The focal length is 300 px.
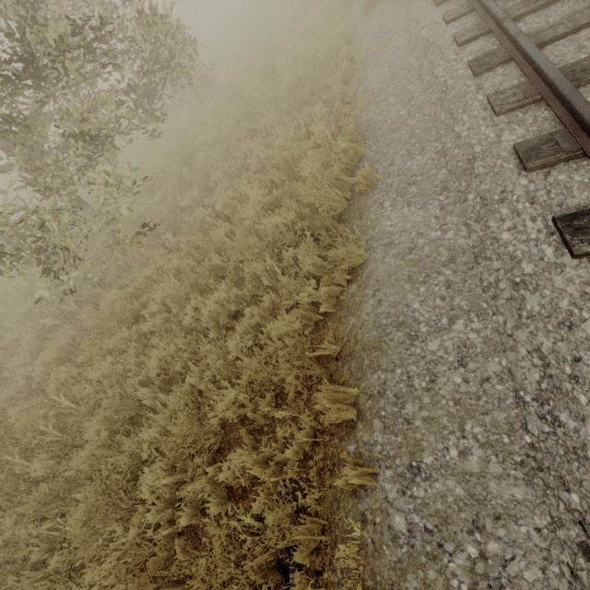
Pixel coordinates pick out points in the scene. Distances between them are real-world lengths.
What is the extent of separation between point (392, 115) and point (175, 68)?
586 centimetres

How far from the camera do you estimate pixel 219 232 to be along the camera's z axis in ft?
18.1

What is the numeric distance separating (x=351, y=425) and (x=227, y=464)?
1.31 meters

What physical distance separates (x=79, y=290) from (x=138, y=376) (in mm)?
3463

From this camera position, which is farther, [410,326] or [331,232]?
[331,232]

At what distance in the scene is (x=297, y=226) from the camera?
4.47m

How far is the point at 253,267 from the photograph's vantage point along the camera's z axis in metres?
4.41

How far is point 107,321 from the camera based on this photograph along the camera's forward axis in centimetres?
506

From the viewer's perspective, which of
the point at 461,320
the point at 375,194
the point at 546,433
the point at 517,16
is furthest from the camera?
the point at 517,16

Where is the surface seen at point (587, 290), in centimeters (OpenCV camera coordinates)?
(199, -3, 200)

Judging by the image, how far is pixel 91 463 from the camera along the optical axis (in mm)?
3660

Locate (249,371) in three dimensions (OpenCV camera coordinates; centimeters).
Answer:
(-47, 79, 303)

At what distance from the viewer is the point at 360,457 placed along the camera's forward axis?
2.36m

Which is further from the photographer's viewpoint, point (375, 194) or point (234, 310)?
point (234, 310)

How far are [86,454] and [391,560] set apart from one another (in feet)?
11.7

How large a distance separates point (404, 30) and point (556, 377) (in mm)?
7259

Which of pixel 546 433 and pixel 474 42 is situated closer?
pixel 546 433

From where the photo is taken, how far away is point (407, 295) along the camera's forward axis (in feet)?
9.11

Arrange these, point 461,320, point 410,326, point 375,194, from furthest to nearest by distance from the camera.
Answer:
point 375,194 → point 410,326 → point 461,320

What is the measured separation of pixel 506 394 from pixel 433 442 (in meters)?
0.60

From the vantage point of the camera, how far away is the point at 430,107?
4180 millimetres

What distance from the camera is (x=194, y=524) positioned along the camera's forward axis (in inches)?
122

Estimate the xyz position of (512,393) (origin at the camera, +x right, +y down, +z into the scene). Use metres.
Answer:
(1.48, 0.67, 2.01)
